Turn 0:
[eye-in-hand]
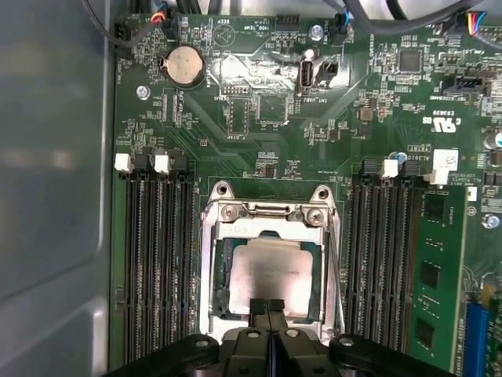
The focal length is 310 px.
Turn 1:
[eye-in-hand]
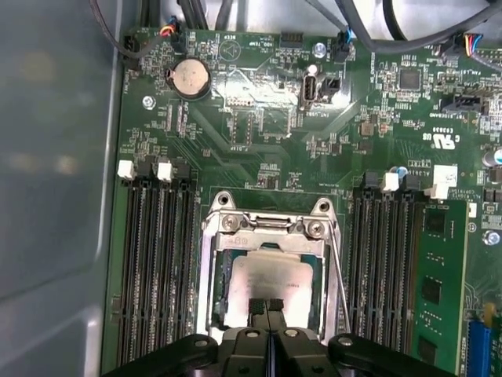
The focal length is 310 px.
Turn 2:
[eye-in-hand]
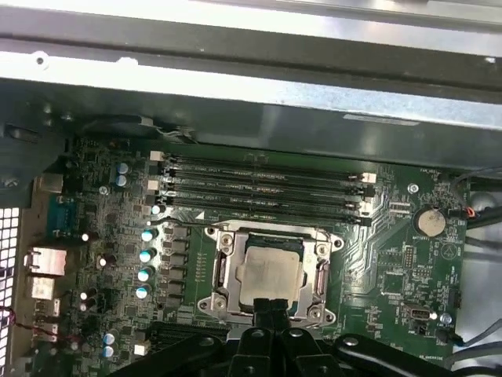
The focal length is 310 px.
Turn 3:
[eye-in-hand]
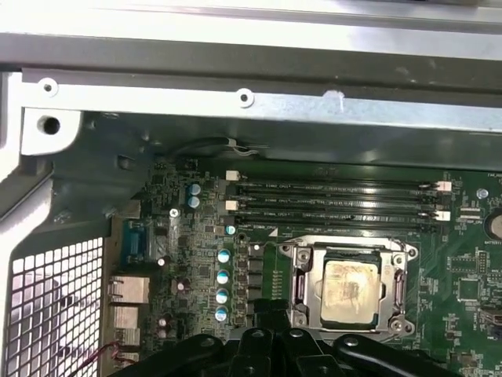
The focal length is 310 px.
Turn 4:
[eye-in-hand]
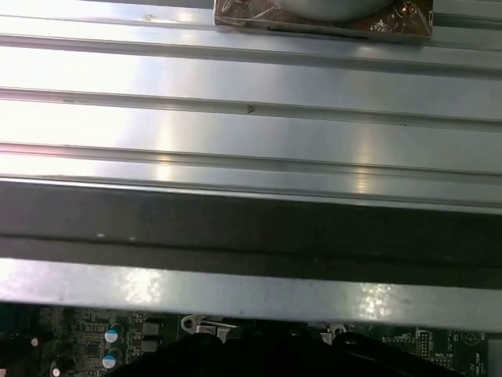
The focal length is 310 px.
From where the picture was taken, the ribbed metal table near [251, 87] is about 23cm away.
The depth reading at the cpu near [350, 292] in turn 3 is 22cm.
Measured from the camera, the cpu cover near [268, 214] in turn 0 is 17cm away.
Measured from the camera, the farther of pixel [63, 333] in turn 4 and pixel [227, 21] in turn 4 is pixel [227, 21] in turn 4.
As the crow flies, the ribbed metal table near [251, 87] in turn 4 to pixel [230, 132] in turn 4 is 4cm.
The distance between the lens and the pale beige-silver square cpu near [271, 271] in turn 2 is 22cm.
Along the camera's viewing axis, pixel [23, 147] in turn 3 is 8cm out.
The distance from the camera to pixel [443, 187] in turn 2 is 23cm.
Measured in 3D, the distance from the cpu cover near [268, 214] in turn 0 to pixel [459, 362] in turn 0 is 13cm.
